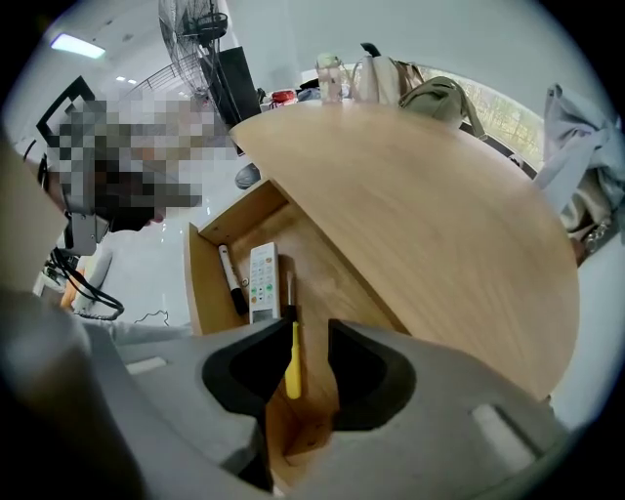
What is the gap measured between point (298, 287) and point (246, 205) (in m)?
0.162

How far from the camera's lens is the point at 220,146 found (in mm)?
1718

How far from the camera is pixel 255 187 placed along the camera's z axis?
22.7cm

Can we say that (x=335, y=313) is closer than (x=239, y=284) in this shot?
Yes

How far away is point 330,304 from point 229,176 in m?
1.374

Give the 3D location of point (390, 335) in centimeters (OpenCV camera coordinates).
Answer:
(4.6, 5.1, 7.1)

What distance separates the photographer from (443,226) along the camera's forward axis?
89 mm

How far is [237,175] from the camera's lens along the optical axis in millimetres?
1026

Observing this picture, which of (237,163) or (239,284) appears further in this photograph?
(237,163)

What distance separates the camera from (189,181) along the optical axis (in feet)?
4.215

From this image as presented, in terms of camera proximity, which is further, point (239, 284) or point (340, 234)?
point (239, 284)

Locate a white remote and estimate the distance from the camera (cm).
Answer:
(262, 284), 18.5 cm

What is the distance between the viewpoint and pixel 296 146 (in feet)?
0.628

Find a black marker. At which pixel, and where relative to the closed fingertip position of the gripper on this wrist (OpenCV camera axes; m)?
[231,280], offset (-0.117, 0.001, 0.109)

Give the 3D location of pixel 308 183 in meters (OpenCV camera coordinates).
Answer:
(-0.002, -0.062, 0.137)

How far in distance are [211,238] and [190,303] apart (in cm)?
13.5

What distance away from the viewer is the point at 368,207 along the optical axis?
10.9 cm

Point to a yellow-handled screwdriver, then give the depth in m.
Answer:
[294,377], 0.140 m

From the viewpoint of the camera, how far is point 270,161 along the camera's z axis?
0.178m

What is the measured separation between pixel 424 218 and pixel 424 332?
3.18 inches
